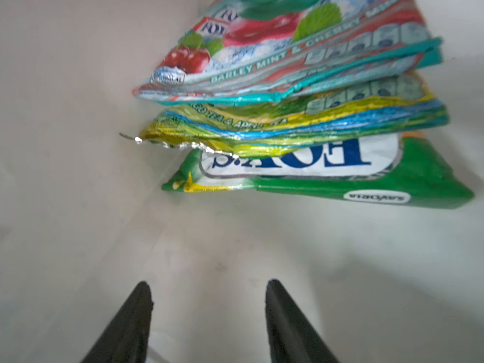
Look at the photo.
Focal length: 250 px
1. How far does the arm still need to advance before the fingertips are even with the bag at x=317, y=26 (centimetres)? Leave out the unit.
8.0
2. hmm, the bag at x=317, y=26... left of my hand or right?
right
3. Seen from my wrist camera, is the bag at x=317, y=26 above or below my line, and how far (centimetres)?
8.6 up
